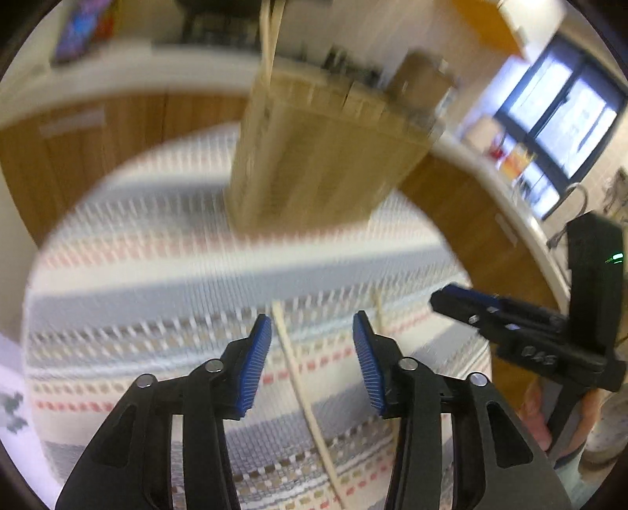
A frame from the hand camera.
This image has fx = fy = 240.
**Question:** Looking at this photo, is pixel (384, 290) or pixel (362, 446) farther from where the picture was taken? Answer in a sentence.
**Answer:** The farther one is pixel (384, 290).

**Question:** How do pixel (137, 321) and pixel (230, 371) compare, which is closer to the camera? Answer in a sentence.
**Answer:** Pixel (230, 371) is in front.

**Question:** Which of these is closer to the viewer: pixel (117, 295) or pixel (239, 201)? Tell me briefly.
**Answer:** Should be pixel (117, 295).

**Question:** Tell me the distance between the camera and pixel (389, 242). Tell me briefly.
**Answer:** 324 millimeters or so.

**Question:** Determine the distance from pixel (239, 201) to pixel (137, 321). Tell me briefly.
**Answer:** 142 millimeters

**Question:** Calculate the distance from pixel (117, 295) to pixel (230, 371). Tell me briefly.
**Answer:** About 153 millimeters apart.

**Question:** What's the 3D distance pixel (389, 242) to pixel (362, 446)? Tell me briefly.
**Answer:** About 256 millimeters.

